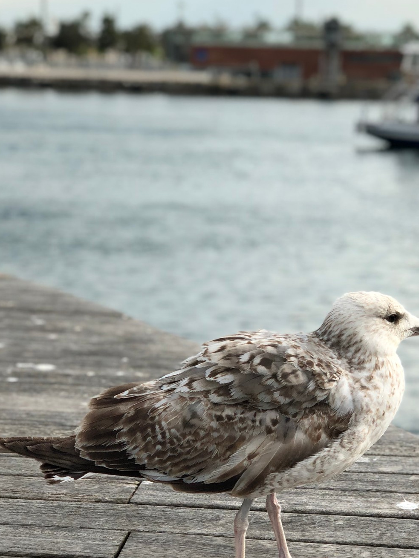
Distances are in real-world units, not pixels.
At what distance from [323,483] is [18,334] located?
11.3 ft

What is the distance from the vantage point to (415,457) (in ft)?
15.4

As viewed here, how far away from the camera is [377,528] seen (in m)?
3.80

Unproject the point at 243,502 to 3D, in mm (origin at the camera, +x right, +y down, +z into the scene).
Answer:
(112, 736, 3215)

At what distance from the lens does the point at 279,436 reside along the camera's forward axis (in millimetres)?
3118

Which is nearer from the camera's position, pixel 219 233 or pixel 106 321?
pixel 106 321

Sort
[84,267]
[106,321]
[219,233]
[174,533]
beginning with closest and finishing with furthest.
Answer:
[174,533]
[106,321]
[84,267]
[219,233]

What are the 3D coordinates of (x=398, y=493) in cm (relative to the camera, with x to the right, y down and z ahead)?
(81, 92, 417)

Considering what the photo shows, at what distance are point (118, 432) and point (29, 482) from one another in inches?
44.7

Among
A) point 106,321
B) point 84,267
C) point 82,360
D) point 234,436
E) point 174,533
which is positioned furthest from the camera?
point 84,267

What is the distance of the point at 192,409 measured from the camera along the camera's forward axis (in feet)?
10.5

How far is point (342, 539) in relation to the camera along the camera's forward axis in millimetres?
3718

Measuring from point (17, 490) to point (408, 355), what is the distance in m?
12.1

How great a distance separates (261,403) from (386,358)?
0.50 meters

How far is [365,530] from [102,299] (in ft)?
53.1

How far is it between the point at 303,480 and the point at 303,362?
39 cm

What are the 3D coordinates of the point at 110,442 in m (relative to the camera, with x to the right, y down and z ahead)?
(-0.33, 0.54, 3.26)

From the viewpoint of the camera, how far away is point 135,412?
3.31 m

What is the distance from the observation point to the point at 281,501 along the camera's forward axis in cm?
415

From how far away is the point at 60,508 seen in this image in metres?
3.97

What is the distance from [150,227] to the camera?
30.8 m

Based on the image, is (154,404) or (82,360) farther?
(82,360)
